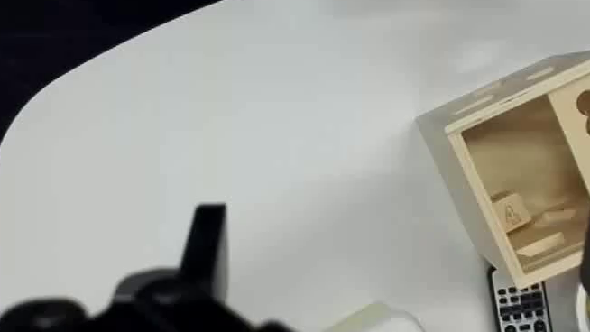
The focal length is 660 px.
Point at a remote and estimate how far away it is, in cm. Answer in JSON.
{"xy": [517, 302], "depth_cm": 62.5}
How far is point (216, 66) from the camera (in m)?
0.652
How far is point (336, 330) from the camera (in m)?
0.644
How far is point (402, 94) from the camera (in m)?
0.644
